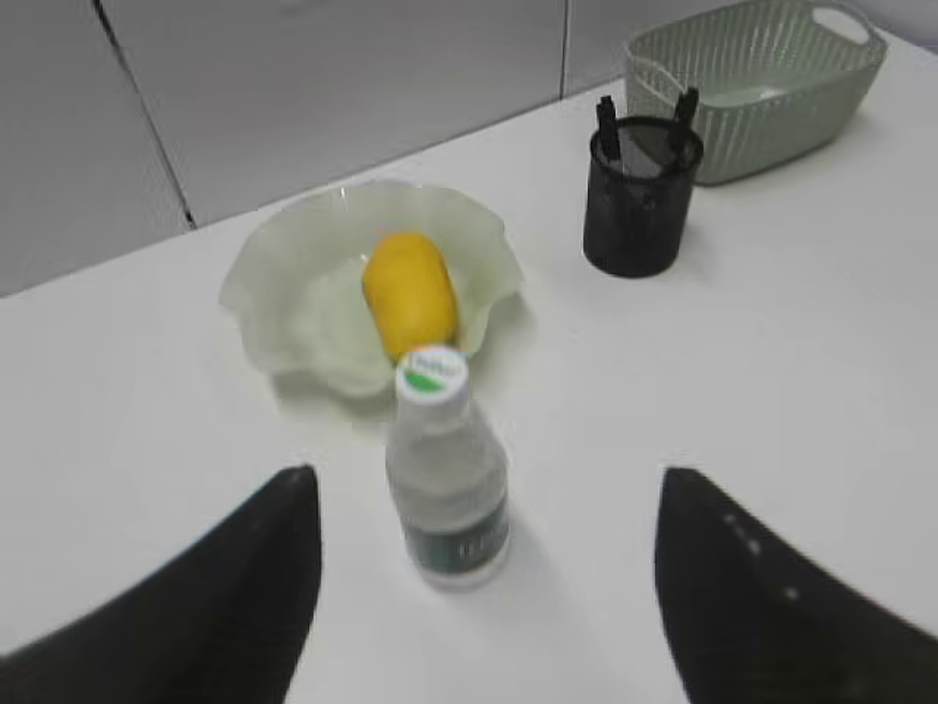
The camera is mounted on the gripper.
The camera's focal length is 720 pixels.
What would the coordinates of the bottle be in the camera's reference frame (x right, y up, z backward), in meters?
[-0.009, -0.061, -0.321]
